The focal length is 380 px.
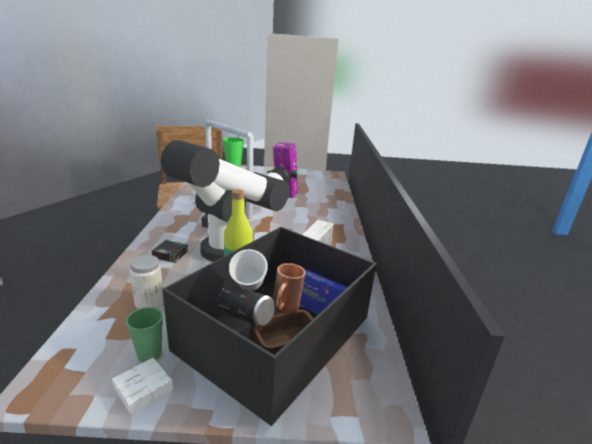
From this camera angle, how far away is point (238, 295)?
2.754 feet

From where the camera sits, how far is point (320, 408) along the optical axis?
74.3 cm

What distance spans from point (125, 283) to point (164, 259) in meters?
0.147

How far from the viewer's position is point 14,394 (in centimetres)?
72.9

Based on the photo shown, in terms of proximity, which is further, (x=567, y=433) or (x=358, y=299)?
(x=567, y=433)

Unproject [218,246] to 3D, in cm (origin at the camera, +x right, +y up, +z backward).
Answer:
(-24.7, -7.8, -120.5)

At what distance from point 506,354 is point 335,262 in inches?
58.65

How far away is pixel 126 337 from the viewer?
883 millimetres

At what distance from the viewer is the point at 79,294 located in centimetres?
217.8

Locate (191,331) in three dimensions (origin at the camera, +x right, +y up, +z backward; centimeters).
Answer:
(-21.4, -22.3, -76.6)

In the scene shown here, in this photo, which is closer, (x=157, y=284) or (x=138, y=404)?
(x=138, y=404)

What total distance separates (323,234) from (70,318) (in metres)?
0.729

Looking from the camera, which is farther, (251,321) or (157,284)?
(157,284)

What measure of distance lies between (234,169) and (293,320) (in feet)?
1.552

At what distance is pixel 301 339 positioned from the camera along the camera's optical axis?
69.3 cm

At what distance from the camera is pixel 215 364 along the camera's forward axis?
749 mm

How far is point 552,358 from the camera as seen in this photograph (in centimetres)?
194.7
